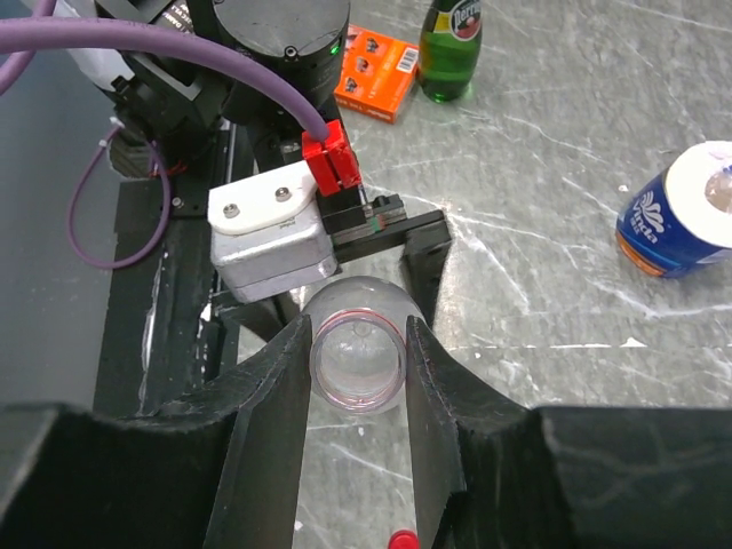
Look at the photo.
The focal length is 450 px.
Looking at the surface at (510, 54) and the surface at (283, 488), the one further back is the surface at (510, 54).
Compared with the surface at (245, 292), the surface at (575, 92) is farther from the lens by 0.381 m.
Of the two, the surface at (349, 58) and the surface at (428, 28), the farther is the surface at (349, 58).
The depth at the surface at (29, 185) is 0.547 m.
Taking depth into account, the surface at (283, 488) and the surface at (510, 54) are 0.601 m apart.
